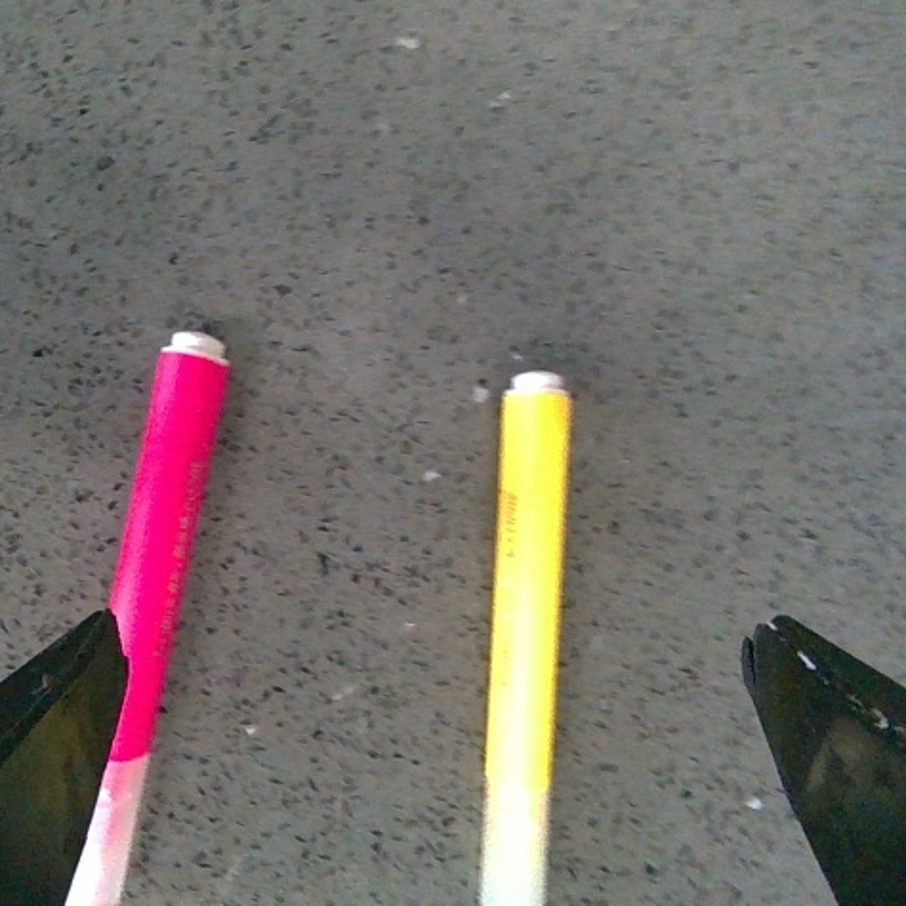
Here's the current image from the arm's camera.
<question>If a push sent the yellow pen located at [525, 594] sliding toward the pink pen located at [163, 554], which direction would it head from the camera's viewpoint, right or left?</question>
<answer>left</answer>
<question>If a box is put right beside the pink pen located at [163, 554] on its left-hand side in the picture, is it horizontally closer to the yellow pen located at [525, 594] than the pink pen located at [163, 554] is?</question>
<answer>no</answer>
